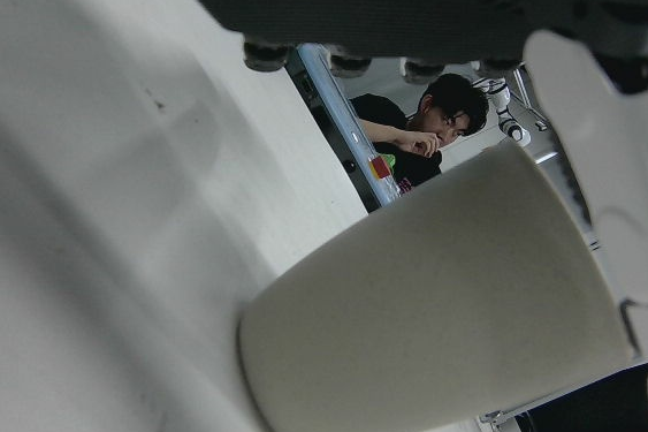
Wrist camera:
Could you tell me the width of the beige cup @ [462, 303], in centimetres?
5.9 cm
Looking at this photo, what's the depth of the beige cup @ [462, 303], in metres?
0.127 m
